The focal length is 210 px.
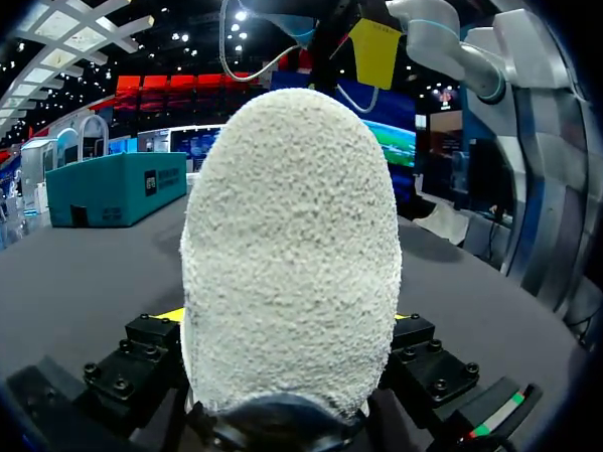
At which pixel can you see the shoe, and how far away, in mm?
(291,251), 49 mm

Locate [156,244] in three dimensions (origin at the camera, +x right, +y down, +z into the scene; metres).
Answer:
(-0.208, 0.025, 0.255)

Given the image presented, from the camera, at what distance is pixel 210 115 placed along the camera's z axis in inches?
179.09

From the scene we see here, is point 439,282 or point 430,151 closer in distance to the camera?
point 439,282

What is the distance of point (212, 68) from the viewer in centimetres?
405.4

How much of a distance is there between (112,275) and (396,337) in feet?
0.868

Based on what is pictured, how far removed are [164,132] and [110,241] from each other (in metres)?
5.583

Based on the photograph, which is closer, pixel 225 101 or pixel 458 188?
pixel 458 188

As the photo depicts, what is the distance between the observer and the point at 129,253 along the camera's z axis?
21.7 cm

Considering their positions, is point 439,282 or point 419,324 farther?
point 439,282

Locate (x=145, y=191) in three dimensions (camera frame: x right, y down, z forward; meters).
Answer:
(-0.329, -0.075, 0.360)

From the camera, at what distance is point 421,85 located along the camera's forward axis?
12.716 ft

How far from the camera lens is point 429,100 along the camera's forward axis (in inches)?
151.09

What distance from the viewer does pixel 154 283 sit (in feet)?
0.557

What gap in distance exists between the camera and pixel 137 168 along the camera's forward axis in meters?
0.317

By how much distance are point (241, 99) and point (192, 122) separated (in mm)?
1377

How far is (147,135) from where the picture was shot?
13.267ft

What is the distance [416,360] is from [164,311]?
17.3cm
